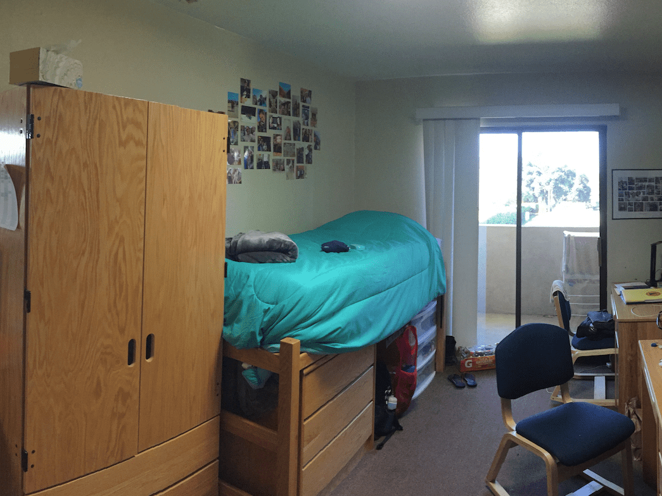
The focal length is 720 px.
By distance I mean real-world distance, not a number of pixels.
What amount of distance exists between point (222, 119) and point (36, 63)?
0.89 meters

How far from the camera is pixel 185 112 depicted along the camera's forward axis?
106 inches

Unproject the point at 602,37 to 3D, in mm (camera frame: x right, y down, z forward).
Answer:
(1510, -1220, 4661)

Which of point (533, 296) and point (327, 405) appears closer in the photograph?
point (327, 405)

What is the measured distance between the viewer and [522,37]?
4629 millimetres

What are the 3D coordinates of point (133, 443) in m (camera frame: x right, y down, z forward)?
(-0.73, 0.73, 2.59)

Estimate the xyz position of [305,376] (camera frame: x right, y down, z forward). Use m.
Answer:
(-0.12, 0.53, 3.06)

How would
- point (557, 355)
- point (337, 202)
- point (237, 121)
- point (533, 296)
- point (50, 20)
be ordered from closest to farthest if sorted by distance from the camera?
point (50, 20) < point (557, 355) < point (237, 121) < point (337, 202) < point (533, 296)

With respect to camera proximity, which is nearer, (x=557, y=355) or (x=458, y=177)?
(x=557, y=355)

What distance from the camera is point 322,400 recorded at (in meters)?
3.28

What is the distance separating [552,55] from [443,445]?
2725mm

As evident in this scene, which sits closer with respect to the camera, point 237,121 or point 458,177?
point 237,121

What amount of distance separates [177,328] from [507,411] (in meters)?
1.61

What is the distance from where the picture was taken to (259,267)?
3.22 m

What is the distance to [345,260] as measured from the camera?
3847 mm

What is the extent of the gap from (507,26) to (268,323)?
2332 mm

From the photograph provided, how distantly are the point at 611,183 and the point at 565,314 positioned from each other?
171 centimetres

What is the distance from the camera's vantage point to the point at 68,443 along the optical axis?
2.37m

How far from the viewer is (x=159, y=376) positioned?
2.66 metres

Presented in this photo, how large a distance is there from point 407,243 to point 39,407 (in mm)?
3194

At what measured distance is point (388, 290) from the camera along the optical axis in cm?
401

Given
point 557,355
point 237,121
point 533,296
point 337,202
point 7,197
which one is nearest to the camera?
point 7,197

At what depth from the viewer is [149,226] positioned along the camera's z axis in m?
2.55
